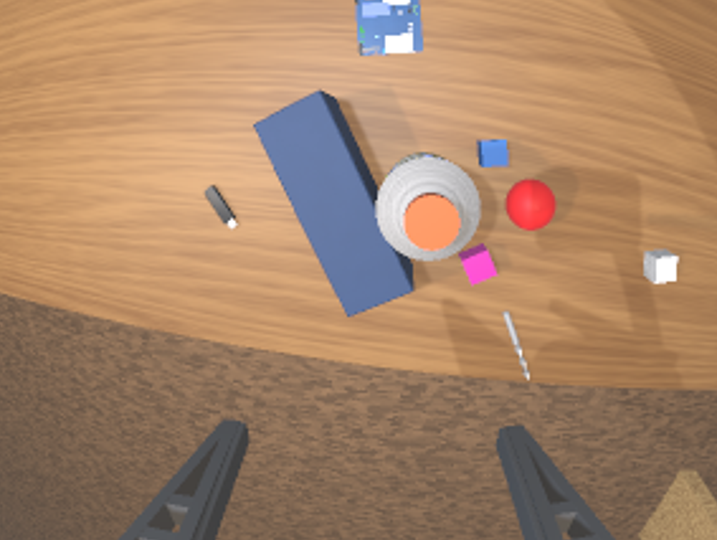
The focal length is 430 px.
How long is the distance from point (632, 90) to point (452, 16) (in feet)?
0.571

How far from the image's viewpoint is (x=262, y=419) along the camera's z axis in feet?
4.551

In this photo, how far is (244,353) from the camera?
131.2cm

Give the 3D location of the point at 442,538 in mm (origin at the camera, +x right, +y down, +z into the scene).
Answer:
(333, 1100, 1492)

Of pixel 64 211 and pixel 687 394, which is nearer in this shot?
pixel 64 211

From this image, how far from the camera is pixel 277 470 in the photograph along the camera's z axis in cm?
145.7

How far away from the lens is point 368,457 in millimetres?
1386

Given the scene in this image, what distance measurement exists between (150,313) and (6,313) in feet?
5.459

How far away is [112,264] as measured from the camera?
41.7cm

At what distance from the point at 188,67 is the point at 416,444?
51.69 inches

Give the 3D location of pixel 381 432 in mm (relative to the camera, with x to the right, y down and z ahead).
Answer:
(73, 536, 1345)

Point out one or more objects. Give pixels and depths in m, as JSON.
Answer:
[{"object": "cube", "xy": [477, 264], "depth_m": 0.348}, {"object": "block", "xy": [335, 201], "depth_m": 0.301}, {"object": "card", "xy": [388, 8], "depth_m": 0.313}, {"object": "plug", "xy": [221, 206], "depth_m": 0.377}, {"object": "bottle", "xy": [426, 211], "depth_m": 0.223}, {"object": "ball", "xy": [530, 204], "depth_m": 0.310}]

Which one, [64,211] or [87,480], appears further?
[87,480]

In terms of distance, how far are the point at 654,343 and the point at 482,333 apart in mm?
197

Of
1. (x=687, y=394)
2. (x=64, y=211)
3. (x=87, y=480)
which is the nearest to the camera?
(x=64, y=211)

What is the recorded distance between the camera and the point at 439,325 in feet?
1.291

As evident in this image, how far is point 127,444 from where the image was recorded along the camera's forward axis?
1.538 meters

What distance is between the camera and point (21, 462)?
1.775 m
